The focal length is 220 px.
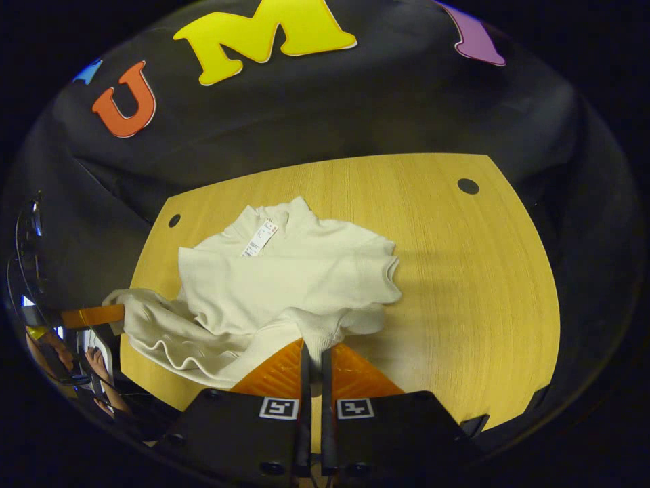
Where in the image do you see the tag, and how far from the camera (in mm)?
(260, 238), 468 mm

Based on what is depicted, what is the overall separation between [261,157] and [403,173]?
1.196 feet

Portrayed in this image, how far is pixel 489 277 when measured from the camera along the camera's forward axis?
0.313m

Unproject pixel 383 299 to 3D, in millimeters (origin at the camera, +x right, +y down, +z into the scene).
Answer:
(94, 101, 329)

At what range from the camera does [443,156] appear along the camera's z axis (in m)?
0.505

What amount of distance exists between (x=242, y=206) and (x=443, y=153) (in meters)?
0.597

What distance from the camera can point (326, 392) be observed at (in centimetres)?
7.8

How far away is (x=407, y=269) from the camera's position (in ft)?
1.197

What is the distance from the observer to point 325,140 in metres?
0.459

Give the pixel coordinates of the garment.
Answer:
[290, 278]

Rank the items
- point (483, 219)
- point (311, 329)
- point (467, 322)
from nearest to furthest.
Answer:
point (311, 329) < point (467, 322) < point (483, 219)

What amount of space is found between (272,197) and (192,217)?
0.285m

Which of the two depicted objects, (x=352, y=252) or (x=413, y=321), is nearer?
(x=413, y=321)

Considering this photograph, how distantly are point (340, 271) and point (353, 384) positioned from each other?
0.968 ft

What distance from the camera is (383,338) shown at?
1.007 ft

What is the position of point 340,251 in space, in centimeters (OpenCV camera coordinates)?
(2.9, 1.5, 40.5)

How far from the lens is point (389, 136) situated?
44.2 centimetres

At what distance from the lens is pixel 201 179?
57.0cm

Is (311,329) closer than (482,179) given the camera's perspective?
Yes
